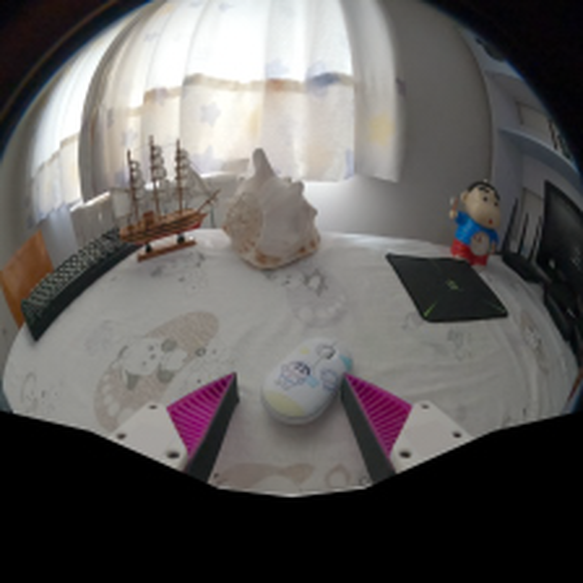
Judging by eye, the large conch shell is 34.7cm from the camera.
